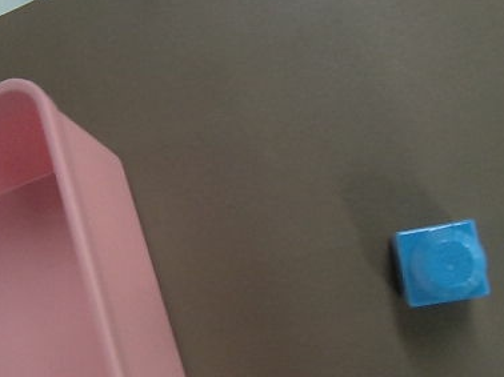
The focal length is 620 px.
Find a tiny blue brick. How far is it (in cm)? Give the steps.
Location: (440, 265)
Edges: (397, 272), (486, 256)
Size in pixels = √((486 − 397)² + (272 − 256)²) = 90 px
Physical size ≈ 3.6 cm
Distance = focal length × physical size ÷ size in pixels = 620 × 3.6 ÷ 90 = 24.8 cm
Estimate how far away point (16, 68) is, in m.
0.347
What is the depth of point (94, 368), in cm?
31.6
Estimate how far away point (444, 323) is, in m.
0.283
